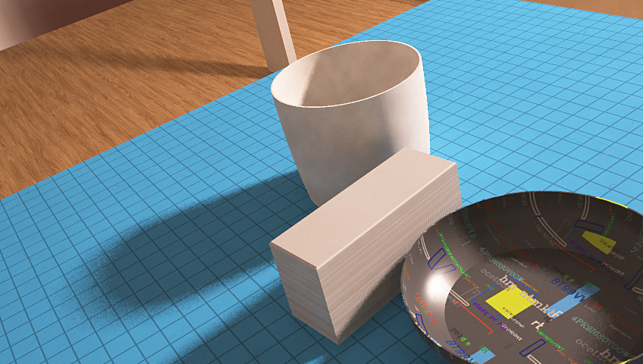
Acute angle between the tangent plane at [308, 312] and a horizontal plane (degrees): 90
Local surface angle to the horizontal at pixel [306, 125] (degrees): 89
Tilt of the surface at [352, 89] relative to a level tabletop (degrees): 87
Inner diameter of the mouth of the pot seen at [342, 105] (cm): 11
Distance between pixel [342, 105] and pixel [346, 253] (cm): 11
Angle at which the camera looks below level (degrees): 31
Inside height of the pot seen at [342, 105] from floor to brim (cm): 9
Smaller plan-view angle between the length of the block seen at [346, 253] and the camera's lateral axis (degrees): 42
